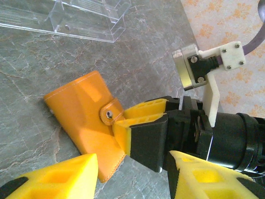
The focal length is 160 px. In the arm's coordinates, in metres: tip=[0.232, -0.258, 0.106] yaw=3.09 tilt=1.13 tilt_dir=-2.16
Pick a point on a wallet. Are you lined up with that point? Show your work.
Wallet: pixel (85, 119)
Going straight down, the gripper lands at: (59, 166)
Gap right in the image ≈ 0.009 m
Gap up in the image ≈ 0.044 m
Image right, in the arm's axes = (cos(yaw), sin(yaw)) = (cos(3.09), sin(3.09)) = (-0.999, 0.052)
Image up, in the arm's axes = (-sin(yaw), cos(yaw)) = (-0.052, -0.999)
Move = gap right × image right + gap up × image up = 0.009 × (-0.999, 0.052) + 0.044 × (-0.052, -0.999) = (-0.011, -0.043) m
New position = tip + move = (0.232, -0.258) + (-0.011, -0.043) = (0.221, -0.301) m
Distance to move = √((-0.011)² + (-0.043)²) = 0.044 m
Lined up (within 0.02 m)? 0.044 ≥ 0.02, so no
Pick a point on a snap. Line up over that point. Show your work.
Snap: pixel (109, 114)
Going straight down, the gripper lands at: (59, 166)
Gap right in the image ≈ 0.037 m
Gap up in the image ≈ 0.056 m
Image right, in the arm's axes = (cos(yaw), sin(yaw)) = (cos(3.09), sin(3.09)) = (-0.999, 0.052)
Image up, in the arm's axes = (-sin(yaw), cos(yaw)) = (-0.052, -0.999)
Move = gap right × image right + gap up × image up = 0.037 × (-0.999, 0.052) + 0.056 × (-0.052, -0.999) = (-0.040, -0.054) m
New position = tip + move = (0.232, -0.258) + (-0.040, -0.054) = (0.192, -0.312) m
Distance to move = √((-0.040)² + (-0.054)²) = 0.067 m
Lined up already (within 0.02 m)? 0.067 ≥ 0.02, so no
